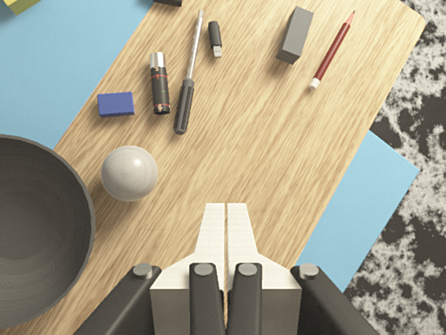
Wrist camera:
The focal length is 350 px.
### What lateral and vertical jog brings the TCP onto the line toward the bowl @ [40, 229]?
left 7.5 inches / down 5.4 inches

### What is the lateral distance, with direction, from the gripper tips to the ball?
left 3.5 inches

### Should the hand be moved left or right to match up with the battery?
left

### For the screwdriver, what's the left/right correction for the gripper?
left 1.6 inches

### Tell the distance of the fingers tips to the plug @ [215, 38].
approximately 12.5 inches

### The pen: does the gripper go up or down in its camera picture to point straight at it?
up

